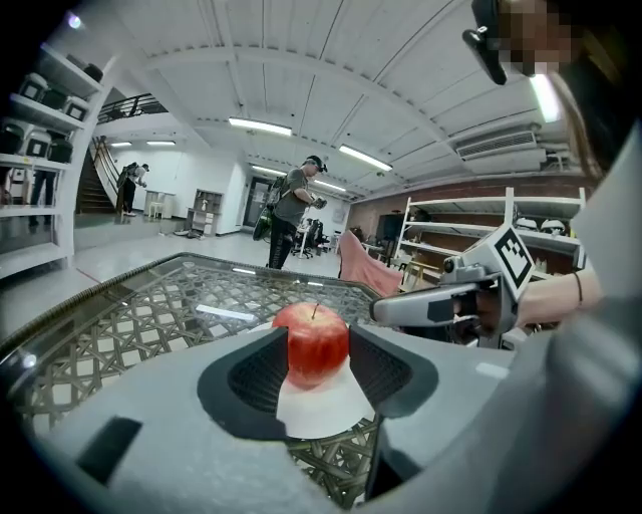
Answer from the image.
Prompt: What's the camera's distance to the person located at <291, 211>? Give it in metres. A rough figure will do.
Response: 1.54

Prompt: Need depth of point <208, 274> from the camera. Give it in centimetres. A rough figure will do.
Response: 33

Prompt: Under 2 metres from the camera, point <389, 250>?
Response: No

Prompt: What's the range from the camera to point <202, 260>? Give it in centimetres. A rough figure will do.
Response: 37

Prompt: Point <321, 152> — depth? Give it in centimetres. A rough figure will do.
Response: 345

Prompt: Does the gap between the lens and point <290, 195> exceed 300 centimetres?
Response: No

